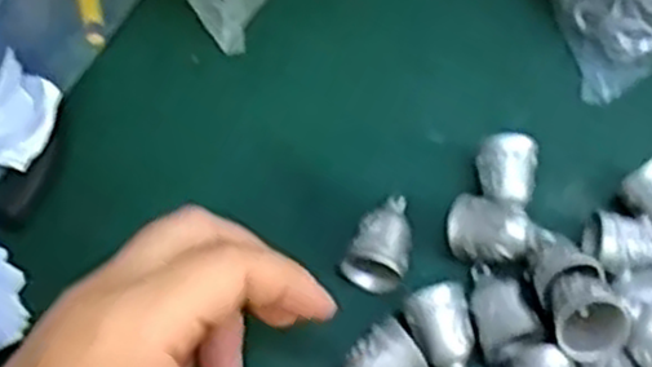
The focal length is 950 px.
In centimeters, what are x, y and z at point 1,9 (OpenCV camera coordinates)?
(-14.1, -7.6, 42.2)

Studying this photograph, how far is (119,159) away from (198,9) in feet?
0.259

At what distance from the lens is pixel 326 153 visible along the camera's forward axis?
1.312 feet

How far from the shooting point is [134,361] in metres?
0.261

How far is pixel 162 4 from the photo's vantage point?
42.5 cm

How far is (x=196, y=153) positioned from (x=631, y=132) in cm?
18.3

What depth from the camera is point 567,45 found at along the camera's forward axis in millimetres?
416

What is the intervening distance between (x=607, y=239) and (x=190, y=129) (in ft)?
0.578

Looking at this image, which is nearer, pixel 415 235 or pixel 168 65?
pixel 415 235

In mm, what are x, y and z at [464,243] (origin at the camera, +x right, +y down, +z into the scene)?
(52, 23, 356)

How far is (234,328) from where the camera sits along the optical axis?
1.030 feet

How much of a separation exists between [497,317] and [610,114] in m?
0.113

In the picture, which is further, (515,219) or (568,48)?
(568,48)

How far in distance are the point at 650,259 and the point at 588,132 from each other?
0.222 ft

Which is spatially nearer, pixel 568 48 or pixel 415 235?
pixel 415 235

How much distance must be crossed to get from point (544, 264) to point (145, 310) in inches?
6.05

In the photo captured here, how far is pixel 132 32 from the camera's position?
421 mm

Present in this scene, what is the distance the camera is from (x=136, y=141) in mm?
399

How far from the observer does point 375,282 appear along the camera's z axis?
36.4 centimetres

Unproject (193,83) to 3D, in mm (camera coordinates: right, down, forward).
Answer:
(-57, -43, 415)

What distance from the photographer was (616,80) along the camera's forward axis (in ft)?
1.338
